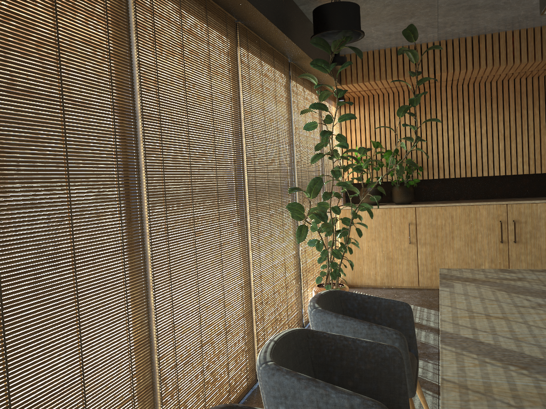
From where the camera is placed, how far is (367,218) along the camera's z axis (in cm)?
732

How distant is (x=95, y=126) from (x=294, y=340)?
146 centimetres

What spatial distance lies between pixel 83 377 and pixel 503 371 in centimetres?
176

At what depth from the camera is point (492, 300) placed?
288 centimetres

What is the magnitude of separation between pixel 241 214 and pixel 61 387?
2.07m

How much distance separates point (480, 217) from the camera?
679 centimetres

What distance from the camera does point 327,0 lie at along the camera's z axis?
469 cm

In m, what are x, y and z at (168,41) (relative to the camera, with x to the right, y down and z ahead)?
(-0.64, -0.99, 2.88)

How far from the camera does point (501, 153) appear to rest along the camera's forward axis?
7189mm

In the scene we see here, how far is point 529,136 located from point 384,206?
2.37 metres

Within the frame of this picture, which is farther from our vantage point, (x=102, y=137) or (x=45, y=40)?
(x=102, y=137)

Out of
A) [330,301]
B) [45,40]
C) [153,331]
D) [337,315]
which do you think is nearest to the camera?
[45,40]

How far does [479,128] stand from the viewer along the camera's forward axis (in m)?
7.27

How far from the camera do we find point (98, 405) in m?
2.19

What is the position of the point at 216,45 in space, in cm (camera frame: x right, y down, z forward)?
(-42, -118, 351)

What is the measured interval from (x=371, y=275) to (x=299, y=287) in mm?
2375

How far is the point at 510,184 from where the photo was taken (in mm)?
7356

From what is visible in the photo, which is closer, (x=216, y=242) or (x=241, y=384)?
(x=216, y=242)

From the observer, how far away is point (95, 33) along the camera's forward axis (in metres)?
2.26

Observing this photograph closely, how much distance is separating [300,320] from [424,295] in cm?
229

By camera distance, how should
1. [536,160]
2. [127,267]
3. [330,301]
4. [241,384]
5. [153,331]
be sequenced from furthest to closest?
[536,160]
[241,384]
[330,301]
[153,331]
[127,267]

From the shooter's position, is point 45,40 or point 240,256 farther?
point 240,256

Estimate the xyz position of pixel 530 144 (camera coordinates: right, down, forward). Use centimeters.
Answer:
(384, -90, 706)
